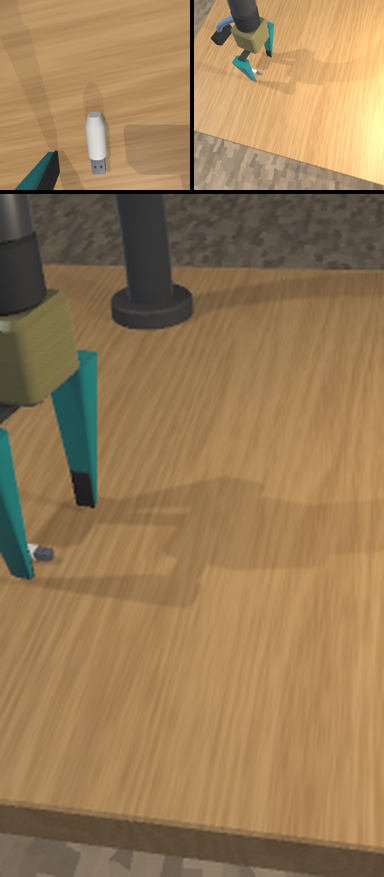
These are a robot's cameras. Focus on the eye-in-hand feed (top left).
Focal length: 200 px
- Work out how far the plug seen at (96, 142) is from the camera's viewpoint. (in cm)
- 10.9 centimeters
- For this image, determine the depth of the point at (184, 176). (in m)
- 0.126 meters
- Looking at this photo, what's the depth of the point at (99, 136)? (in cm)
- 10.8 centimeters
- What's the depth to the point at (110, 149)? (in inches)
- 4.9 inches
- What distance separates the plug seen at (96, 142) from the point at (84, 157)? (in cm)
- 2.5 centimeters
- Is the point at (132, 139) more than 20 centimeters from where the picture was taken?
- no
